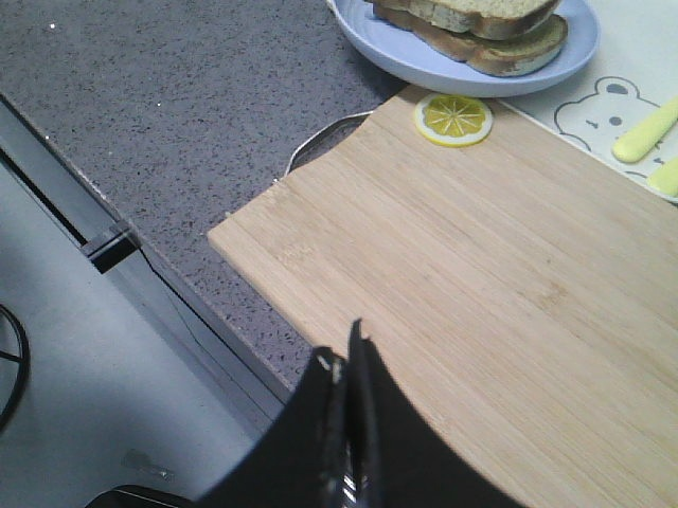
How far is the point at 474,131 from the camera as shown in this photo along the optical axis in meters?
0.39

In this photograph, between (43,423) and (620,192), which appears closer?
(620,192)

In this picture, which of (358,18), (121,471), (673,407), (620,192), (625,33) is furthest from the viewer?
(121,471)

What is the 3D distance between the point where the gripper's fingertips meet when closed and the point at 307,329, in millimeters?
195

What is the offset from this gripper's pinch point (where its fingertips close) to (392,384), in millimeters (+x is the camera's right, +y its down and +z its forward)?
(7, -6, -23)

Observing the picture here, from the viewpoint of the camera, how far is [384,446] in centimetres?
7.4

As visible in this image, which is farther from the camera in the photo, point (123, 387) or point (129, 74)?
point (123, 387)

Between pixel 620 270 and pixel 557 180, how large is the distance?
0.249ft

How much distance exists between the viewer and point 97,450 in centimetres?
102.8

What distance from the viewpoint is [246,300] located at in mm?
335

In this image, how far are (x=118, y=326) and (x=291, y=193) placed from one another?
0.94m

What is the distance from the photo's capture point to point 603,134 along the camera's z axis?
1.342ft

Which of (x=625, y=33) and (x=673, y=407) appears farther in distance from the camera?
(x=625, y=33)

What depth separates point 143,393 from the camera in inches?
42.65

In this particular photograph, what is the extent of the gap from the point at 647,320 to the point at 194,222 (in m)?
0.29

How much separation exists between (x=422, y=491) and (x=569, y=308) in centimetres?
28.2

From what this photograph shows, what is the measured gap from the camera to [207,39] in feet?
1.57

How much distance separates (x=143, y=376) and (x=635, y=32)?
1034 millimetres

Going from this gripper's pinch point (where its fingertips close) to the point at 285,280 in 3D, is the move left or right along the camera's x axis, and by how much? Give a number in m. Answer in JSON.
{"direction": "left", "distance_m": 0.034}

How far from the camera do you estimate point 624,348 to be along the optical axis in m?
0.30

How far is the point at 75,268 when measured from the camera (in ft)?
4.08

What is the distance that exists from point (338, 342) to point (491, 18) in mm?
263

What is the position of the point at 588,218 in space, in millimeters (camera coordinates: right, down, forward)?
(168, -15, 350)

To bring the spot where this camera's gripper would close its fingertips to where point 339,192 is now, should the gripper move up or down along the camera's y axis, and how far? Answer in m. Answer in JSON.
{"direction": "up", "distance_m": 0.067}

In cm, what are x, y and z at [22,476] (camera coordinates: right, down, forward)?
(-59.9, 45.0, 100.5)

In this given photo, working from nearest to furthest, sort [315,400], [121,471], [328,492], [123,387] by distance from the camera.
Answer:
[328,492] → [315,400] → [121,471] → [123,387]

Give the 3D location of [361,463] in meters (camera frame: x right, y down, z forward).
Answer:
(0.004, 0.035, 0.084)
